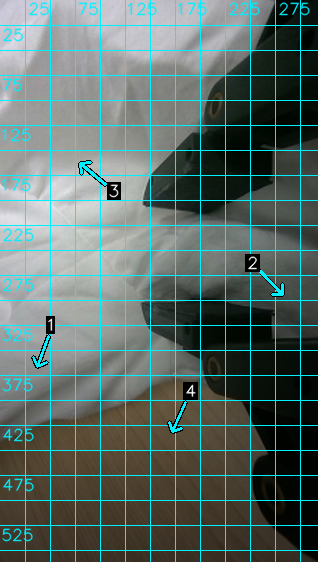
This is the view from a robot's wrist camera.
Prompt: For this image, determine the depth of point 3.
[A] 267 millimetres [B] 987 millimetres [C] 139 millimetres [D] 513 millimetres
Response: C

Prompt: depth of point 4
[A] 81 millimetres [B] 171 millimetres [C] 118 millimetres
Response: C

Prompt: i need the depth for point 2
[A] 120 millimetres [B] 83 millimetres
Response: B

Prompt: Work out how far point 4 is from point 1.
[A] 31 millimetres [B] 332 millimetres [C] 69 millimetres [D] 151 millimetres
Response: C

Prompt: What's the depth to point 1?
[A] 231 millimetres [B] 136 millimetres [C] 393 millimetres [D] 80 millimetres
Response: B

